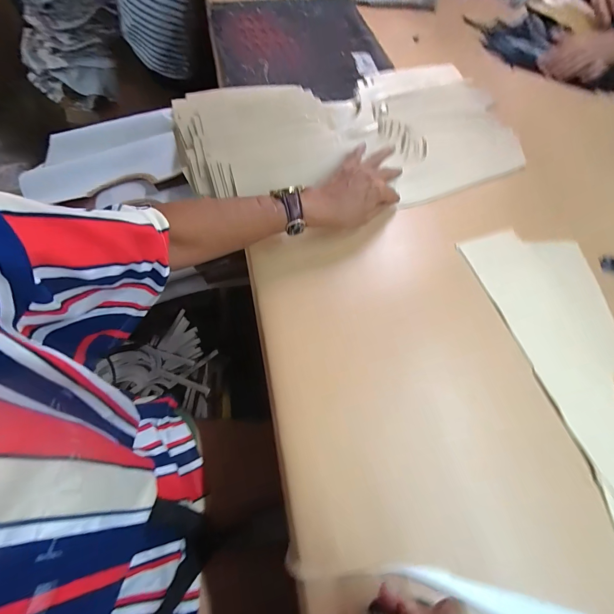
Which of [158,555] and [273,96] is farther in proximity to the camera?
[273,96]

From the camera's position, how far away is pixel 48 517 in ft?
0.61

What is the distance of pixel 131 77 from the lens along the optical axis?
126.4 cm

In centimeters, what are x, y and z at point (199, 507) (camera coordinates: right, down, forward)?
(-12.9, 24.0, 39.0)

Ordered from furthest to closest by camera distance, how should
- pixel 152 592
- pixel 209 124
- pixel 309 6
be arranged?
pixel 309 6 > pixel 209 124 > pixel 152 592

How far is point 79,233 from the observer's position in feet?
0.70

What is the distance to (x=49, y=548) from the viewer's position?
7.29 inches

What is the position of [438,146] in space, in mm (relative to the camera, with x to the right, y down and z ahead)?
(190, -232, 469)

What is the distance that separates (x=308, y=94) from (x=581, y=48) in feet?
1.81

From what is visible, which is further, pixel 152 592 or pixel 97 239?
pixel 152 592

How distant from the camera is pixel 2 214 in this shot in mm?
170

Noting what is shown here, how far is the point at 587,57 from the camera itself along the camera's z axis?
596 mm

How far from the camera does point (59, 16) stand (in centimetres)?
116.9

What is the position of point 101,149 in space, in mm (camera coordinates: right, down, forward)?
(-450, -345, 712)

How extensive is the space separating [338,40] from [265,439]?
0.73m

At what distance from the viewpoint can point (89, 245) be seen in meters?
0.22

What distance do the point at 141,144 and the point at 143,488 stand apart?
2.292 feet

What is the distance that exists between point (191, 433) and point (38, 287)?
0.30 meters

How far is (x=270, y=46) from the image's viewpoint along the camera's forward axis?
592 millimetres

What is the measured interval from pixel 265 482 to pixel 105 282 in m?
0.34

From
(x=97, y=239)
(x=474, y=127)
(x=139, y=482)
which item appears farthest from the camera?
(x=474, y=127)

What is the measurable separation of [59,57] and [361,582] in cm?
176.3

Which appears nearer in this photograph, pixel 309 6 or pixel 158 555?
pixel 158 555
